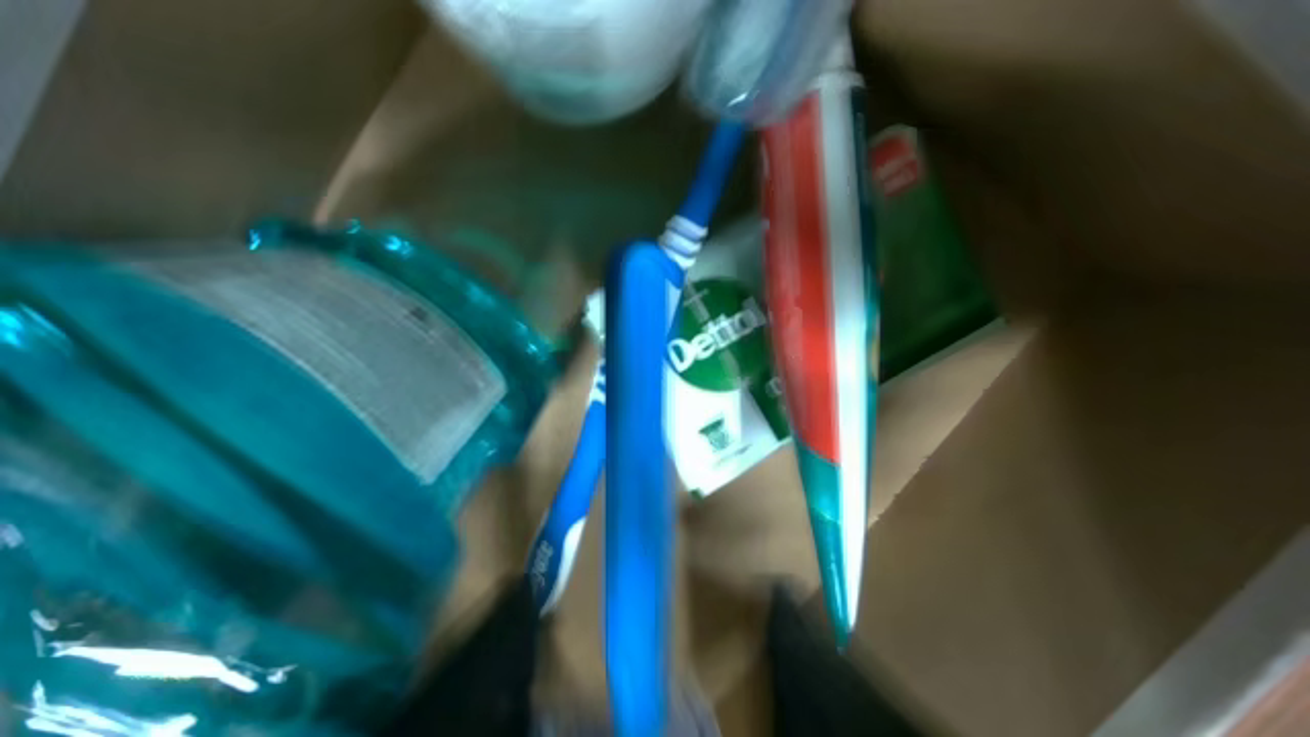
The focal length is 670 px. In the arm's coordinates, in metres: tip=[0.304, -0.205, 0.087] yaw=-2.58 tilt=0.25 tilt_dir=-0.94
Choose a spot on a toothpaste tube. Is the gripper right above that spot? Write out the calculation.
Toothpaste tube: pixel (821, 258)
Where the gripper would land: (657, 448)
Error right in the image ≈ 0.031 m
Error up in the image ≈ 0.048 m
Image right, in the arm's axes = (cos(yaw), sin(yaw)) = (cos(-2.58), sin(-2.58)) = (-0.846, -0.533)
Image up, in the arm's axes = (-sin(yaw), cos(yaw)) = (0.533, -0.846)
Move = error right · image right + error up · image up = 0.031 · (-0.846, -0.533) + 0.048 · (0.533, -0.846) = (-0.001, -0.057) m
New position = tip + move = (0.304, -0.205) + (-0.001, -0.057) = (0.303, -0.262) m
Distance to move = √((-0.001)² + (-0.057)²) = 0.057 m
Lined up (within 0.02 m)? 0.057 ≥ 0.02, so no
